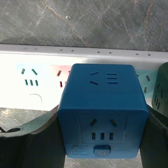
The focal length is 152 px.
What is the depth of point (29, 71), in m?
0.17
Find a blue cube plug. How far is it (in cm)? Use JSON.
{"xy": [104, 105], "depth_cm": 9.7}
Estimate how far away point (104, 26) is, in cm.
16.9
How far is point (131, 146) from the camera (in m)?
0.11
